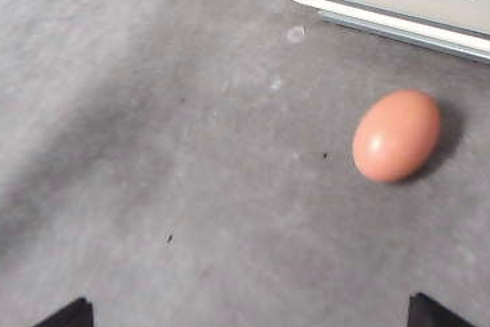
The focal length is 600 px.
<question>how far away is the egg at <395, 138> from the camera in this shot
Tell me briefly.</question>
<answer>The egg at <395, 138> has a depth from the camera of 337 millimetres.</answer>
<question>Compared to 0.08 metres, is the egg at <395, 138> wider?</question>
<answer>No</answer>
